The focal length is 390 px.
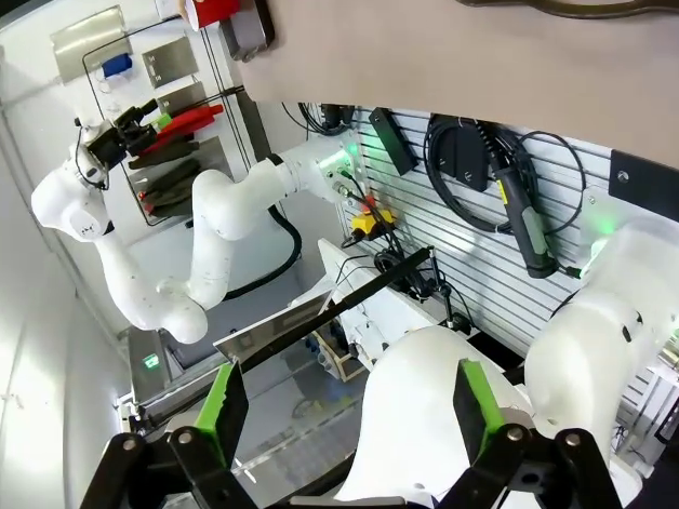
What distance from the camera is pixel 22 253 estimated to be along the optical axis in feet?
9.31

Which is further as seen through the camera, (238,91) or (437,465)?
(238,91)

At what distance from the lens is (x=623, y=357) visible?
0.28m

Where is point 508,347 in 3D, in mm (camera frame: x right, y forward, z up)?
(363, 769, -198)

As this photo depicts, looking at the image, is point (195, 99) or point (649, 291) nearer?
point (649, 291)

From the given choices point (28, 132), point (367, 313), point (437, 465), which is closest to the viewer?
point (437, 465)

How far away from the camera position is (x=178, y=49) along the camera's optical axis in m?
3.84

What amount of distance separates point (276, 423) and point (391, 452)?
3.94m

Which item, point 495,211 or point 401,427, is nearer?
point 401,427

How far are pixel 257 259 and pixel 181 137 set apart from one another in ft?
5.79

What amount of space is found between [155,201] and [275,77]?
401.8 centimetres

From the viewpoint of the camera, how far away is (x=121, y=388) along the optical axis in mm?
3471

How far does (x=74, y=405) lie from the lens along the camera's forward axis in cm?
226.2

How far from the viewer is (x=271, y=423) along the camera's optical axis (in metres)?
3.81

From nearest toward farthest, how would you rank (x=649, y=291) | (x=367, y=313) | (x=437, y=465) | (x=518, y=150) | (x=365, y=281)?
1. (x=437, y=465)
2. (x=649, y=291)
3. (x=518, y=150)
4. (x=365, y=281)
5. (x=367, y=313)

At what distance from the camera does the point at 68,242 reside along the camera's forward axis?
3.85 meters

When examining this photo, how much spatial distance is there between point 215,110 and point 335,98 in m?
4.10

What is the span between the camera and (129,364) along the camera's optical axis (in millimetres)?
4108

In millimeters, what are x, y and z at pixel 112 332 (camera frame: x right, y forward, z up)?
(-2926, 4398, -992)

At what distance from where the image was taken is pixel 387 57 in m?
0.47

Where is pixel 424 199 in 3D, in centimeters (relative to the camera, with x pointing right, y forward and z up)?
(18.1, 81.5, 11.8)

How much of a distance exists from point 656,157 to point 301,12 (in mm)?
584

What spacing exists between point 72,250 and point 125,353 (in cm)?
142.8
